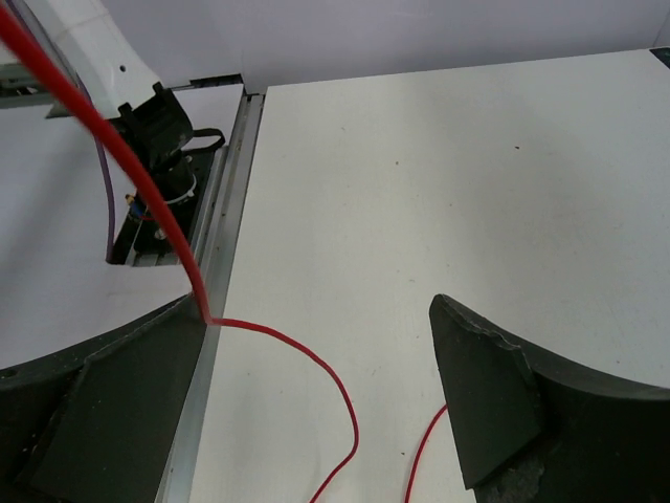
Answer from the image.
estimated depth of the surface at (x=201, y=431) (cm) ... 36
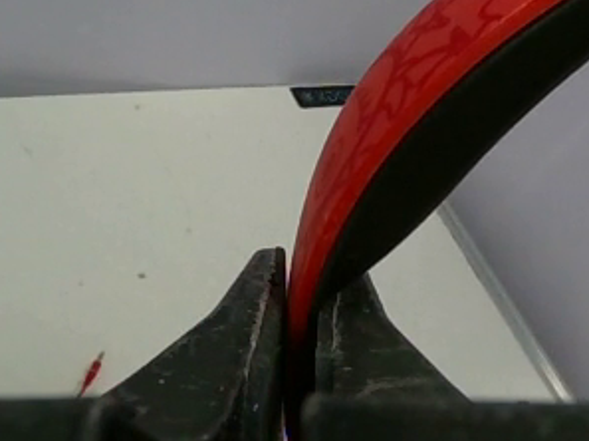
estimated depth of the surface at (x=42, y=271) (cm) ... 68
